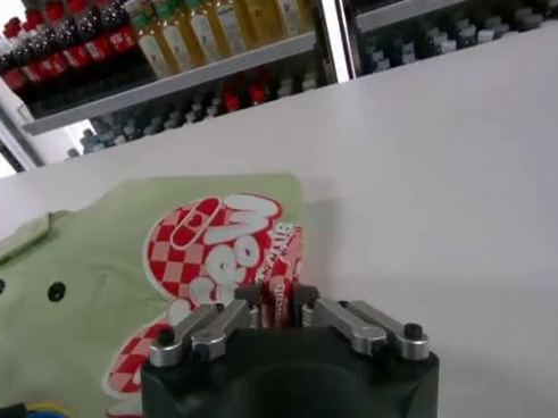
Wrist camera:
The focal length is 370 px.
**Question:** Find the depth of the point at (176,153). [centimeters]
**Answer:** 42.1 centimeters

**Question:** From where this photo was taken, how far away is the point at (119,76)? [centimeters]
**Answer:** 100.5 centimeters

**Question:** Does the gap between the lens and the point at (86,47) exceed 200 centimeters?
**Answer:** nope

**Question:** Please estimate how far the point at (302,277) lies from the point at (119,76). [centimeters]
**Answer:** 98.4 centimeters

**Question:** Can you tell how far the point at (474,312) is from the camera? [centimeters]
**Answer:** 18.1 centimeters

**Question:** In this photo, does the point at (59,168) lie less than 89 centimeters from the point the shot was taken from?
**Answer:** yep

